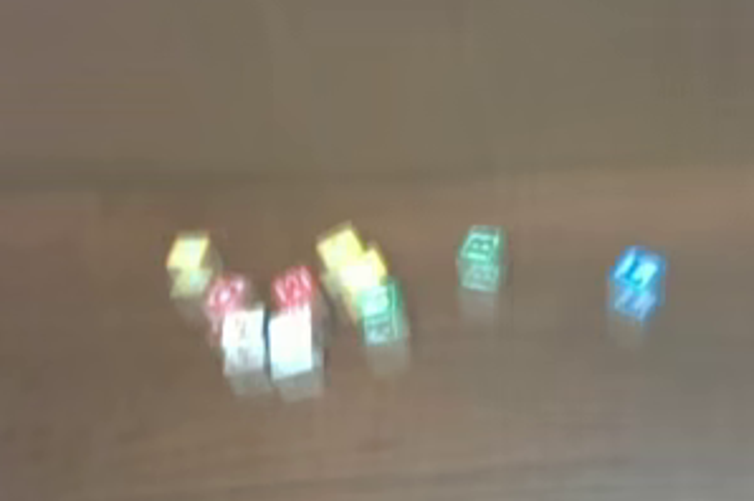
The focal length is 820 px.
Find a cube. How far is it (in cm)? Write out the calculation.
Pixel: (246, 320)
Endpoints: (241, 310), (247, 393)
Apparent span = √((247 − 241)² + (393 − 310)²) = 83 px
Real span ≈ 6.0 cm
Depth = focal length × real span / apparent span = 820 × 6.0 / 83 = 59.3 cm
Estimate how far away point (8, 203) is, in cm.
78.9
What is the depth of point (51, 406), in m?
0.62
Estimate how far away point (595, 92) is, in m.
0.59
